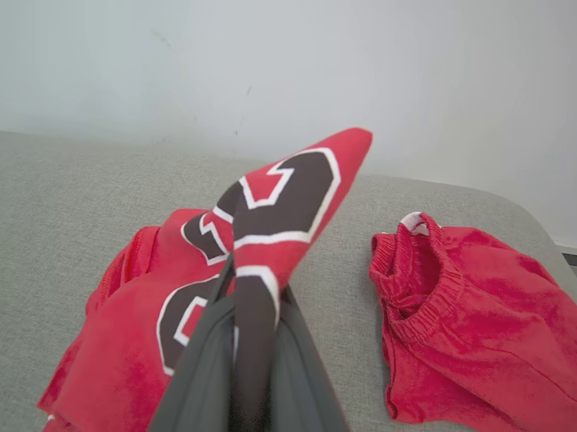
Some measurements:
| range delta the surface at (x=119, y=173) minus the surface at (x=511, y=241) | 5.5cm |
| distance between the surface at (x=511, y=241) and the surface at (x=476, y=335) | 16.1cm |
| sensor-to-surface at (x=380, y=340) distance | 22.4cm |
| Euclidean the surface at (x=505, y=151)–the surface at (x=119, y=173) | 65.8cm |
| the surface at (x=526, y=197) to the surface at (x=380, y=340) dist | 60.9cm |
